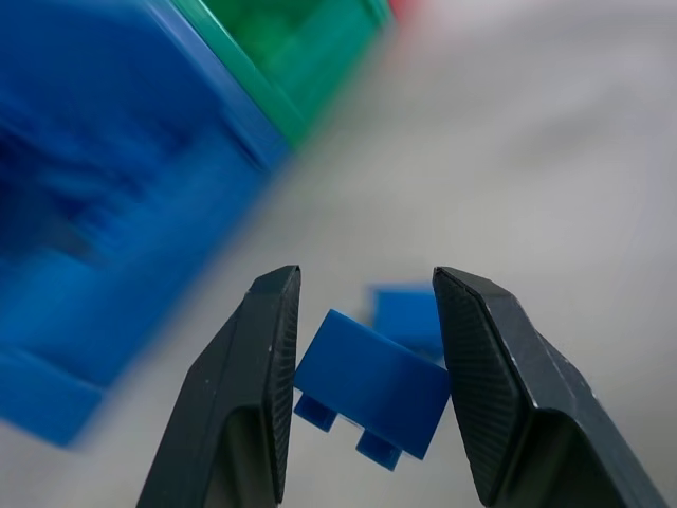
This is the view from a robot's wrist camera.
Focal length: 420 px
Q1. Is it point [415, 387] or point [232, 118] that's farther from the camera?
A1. point [232, 118]

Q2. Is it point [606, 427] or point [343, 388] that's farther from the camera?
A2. point [343, 388]

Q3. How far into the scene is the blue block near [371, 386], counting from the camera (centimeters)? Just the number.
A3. 9.0

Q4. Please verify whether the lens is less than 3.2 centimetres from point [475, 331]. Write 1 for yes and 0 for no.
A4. 0

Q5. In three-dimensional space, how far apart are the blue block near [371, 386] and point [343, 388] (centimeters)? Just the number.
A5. 0.6

